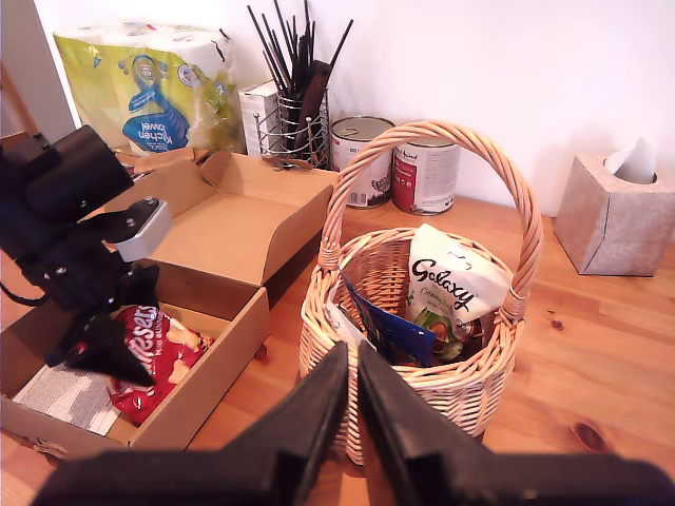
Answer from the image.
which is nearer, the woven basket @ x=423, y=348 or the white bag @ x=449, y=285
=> The woven basket.
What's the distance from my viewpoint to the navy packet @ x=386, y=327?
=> About 35.7 cm.
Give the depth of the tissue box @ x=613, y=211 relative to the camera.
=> About 58.8 cm.
